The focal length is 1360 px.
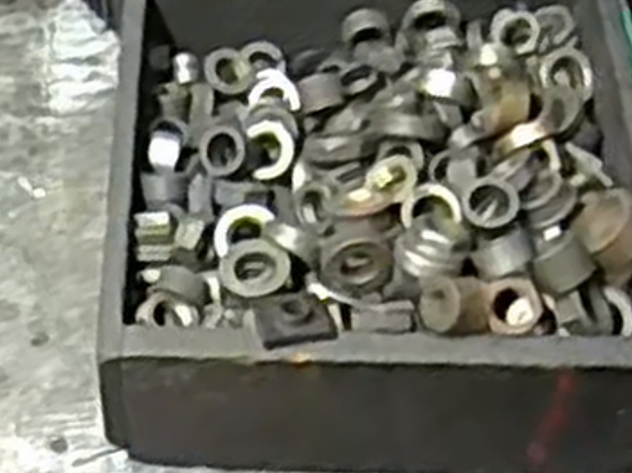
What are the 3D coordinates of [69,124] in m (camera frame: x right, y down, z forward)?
(-0.139, -0.063, 0.760)

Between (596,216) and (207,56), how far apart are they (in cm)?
23.6

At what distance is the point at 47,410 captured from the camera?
2.098 ft

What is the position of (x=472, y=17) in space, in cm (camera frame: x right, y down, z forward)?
(8.1, -11.4, 72.3)

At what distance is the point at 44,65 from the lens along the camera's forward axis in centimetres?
78.7

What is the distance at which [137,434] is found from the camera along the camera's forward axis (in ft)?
1.980

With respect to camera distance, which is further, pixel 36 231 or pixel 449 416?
pixel 36 231

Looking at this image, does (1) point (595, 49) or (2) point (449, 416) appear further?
(1) point (595, 49)

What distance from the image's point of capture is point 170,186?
62.8 centimetres

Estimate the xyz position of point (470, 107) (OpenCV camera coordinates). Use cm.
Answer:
(7.2, -6.1, 65.4)

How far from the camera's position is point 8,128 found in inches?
29.67

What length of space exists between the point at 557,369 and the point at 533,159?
0.319 feet

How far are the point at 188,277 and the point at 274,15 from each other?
19.7 cm

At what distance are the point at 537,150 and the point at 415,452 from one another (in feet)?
0.476

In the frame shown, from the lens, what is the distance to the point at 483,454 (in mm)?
622

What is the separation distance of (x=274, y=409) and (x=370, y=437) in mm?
49

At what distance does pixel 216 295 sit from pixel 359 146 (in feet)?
0.330

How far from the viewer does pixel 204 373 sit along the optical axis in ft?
1.843

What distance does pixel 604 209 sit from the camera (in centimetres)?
59.8

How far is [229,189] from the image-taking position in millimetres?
627
